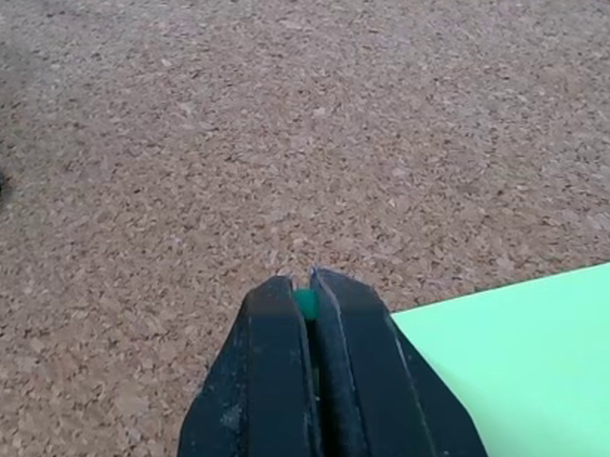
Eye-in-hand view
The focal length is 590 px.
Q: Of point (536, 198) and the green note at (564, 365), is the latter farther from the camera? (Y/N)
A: N.
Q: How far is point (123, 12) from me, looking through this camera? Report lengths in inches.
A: 7.7 inches.
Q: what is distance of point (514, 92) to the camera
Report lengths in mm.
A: 153 millimetres.
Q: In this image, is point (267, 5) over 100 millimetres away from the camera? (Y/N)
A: Y.
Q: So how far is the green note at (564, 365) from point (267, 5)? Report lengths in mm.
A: 143 millimetres.
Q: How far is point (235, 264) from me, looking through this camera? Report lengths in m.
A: 0.118 metres.
